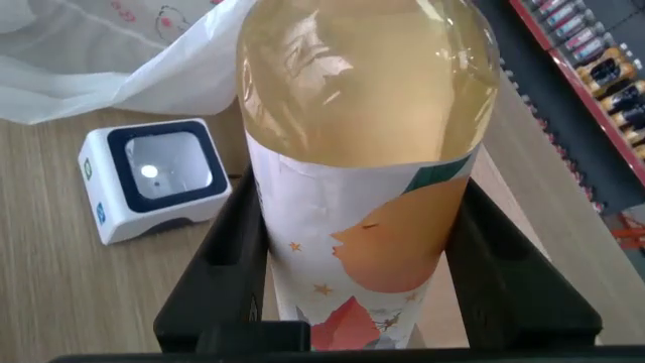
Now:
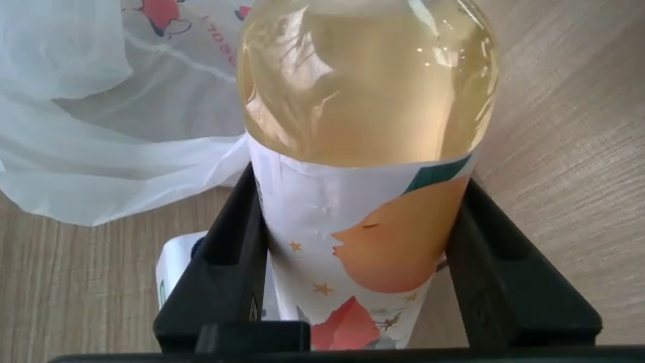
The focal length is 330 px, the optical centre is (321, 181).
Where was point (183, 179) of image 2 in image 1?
[94, 97]
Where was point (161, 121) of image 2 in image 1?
[66, 59]
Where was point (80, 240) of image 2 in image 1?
[15, 137]
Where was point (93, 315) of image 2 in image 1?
[35, 182]
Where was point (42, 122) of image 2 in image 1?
out of view
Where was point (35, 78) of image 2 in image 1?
out of view
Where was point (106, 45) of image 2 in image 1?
out of view
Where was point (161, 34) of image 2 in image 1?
out of view
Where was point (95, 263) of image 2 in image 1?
[30, 152]
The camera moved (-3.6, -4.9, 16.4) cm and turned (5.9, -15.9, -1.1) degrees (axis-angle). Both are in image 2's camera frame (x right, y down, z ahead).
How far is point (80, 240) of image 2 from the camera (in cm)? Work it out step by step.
Same point in image 1: (15, 137)
Lens distortion: small
Corrected for the turn = (15, 137) rotated by (-5.9, 15.9, 1.1) degrees = (155, 172)
Shift in x = 155 − 80 = 75 px
Pixels from centre = 155 − 321 = -166 px
Depth = (focal length × move right − pixels from centre × move ahead) ÷ shift = (330 × (-3.6) − (-166) × 16.4) ÷ 75 = (-1188 − (-2722.4)) ÷ 75 = 1534.4 ÷ 75 = 20.5 cm
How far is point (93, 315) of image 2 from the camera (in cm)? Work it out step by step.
Same point in image 1: (35, 182)
Lens distortion: small
Corrected for the turn = (35, 182) rotated by (-5.9, 15.9, 1.1) degrees = (166, 209)
Shift in y = 209 − 315 = -106 px
Pixels from centre = 209 − 181 = 28 px
Depth = (focal length × move down − pixels from centre × move ahead) ÷ shift = (330 × (-4.9) − 28 × 16.4) ÷ (-106) = (-1617 − 459.2) ÷ (-106) = -2076.2 ÷ (-106) = 19.6 cm
